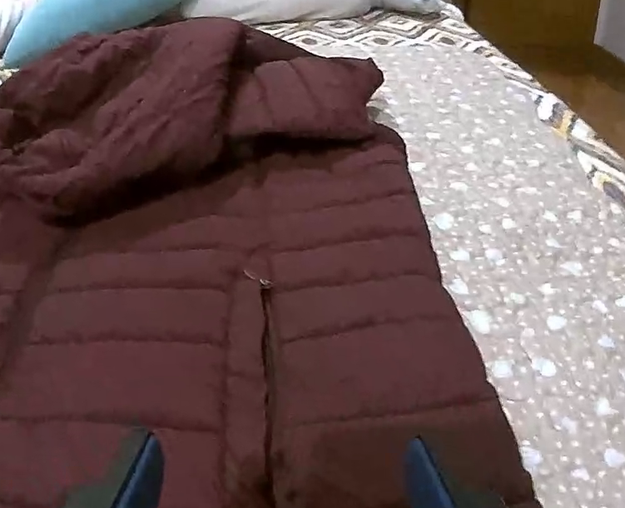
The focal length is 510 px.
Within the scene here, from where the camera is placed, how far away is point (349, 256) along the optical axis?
291 mm

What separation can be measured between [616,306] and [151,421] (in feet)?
0.932

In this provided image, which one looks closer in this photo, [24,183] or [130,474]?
[130,474]

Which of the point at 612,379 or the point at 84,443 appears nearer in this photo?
the point at 84,443

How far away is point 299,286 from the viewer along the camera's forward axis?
277 millimetres

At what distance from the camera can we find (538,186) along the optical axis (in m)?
0.400

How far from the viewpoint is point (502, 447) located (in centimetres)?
19.5

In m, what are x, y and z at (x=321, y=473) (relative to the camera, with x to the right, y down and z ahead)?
(0.004, 0.084, 0.184)

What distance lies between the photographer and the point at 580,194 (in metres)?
0.392

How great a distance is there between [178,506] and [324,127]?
0.918ft

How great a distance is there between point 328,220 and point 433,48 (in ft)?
1.770

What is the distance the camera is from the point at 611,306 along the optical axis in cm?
29.0

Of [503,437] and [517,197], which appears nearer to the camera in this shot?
[503,437]

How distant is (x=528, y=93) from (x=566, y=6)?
2.651 m

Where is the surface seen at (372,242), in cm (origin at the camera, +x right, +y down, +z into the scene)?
(3.5, -0.7, 30.0)

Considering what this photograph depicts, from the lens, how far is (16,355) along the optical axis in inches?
9.55

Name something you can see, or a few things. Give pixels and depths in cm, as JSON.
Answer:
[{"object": "pocket zip", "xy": [266, 351], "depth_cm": 24.3}, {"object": "bed", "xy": [624, 276], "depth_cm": 31.4}]

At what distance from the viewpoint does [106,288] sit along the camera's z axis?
0.923 ft
